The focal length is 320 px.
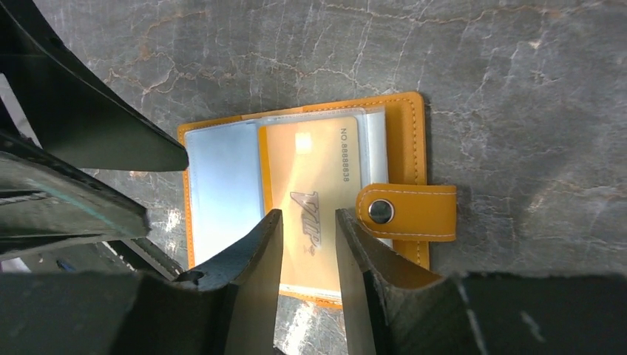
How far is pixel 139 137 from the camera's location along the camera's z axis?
0.165 m

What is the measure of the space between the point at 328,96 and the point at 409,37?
0.045 meters

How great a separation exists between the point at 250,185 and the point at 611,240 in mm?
155

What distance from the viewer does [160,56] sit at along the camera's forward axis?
0.727 ft

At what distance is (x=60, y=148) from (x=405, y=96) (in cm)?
17.5

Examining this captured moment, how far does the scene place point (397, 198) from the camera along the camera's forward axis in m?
0.125

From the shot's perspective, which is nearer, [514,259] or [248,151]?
[514,259]

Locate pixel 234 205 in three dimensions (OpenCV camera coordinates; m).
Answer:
(-0.045, 0.015, 0.185)

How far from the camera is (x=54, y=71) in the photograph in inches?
5.73

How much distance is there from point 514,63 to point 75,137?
8.03 inches

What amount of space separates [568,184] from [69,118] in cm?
22.0

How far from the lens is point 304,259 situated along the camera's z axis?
0.533 feet

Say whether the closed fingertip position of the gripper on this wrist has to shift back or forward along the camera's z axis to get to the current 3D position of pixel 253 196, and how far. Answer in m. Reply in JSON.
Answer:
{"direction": "forward", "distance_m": 0.027}

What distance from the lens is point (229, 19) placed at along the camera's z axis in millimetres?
187

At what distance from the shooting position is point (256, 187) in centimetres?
17.5

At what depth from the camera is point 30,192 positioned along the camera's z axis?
0.116 m

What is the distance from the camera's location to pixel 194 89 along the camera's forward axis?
207 mm

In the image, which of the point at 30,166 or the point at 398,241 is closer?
the point at 30,166

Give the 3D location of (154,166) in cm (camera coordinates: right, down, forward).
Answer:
(-8.6, -0.7, 17.4)

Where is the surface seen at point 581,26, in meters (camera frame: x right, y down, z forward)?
(0.092, -0.052, 0.109)

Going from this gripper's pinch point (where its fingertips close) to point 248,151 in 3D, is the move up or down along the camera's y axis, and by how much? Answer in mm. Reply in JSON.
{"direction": "up", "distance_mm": 32}

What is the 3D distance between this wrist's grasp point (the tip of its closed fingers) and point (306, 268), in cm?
3.1

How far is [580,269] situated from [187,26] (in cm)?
23.9

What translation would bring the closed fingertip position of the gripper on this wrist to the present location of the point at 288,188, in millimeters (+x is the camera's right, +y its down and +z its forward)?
(-11, -12, 13)

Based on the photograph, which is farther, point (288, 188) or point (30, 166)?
point (288, 188)
